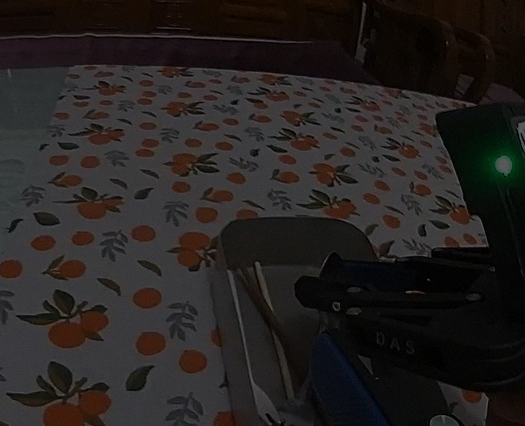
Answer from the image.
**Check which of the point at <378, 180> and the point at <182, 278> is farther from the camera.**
the point at <378, 180>

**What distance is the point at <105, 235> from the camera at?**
368 mm

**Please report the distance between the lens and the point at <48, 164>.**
434 mm

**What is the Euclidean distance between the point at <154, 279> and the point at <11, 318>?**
117 mm

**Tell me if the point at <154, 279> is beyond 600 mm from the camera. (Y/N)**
N

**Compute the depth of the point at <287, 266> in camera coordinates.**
375 mm

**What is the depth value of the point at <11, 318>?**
278 mm

